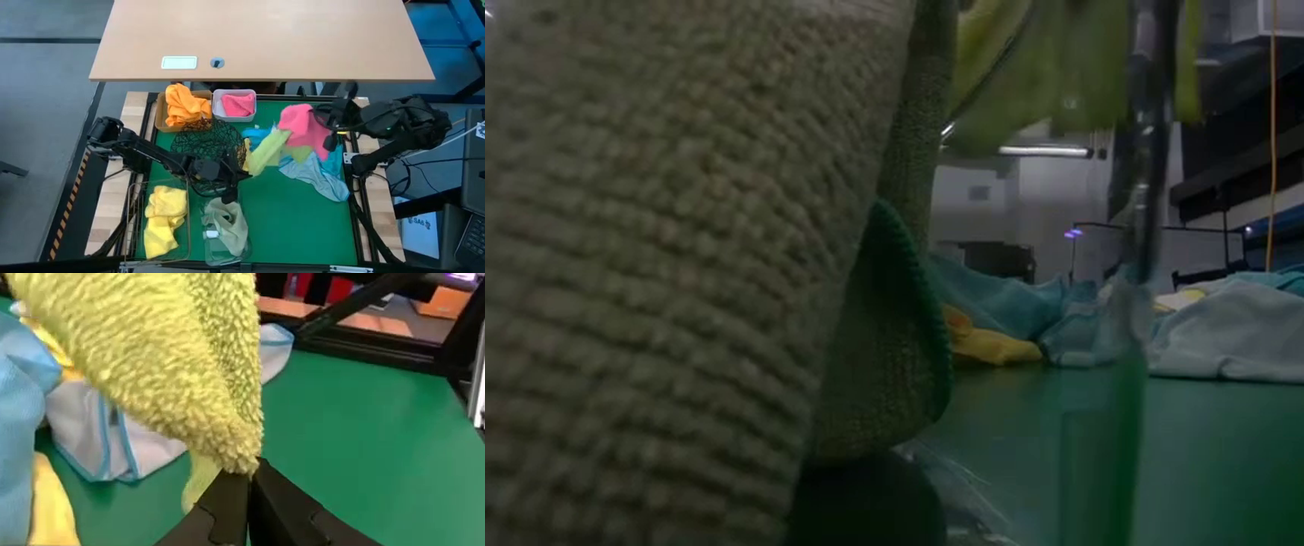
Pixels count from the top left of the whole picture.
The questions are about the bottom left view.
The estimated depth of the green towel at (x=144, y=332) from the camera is 3.8 in.
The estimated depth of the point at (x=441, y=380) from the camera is 21.1 in.
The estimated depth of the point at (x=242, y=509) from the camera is 2.9 in.
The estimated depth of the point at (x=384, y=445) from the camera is 16.0 in.
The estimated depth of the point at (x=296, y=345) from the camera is 20.9 in.
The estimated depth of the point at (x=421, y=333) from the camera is 24.5 in.
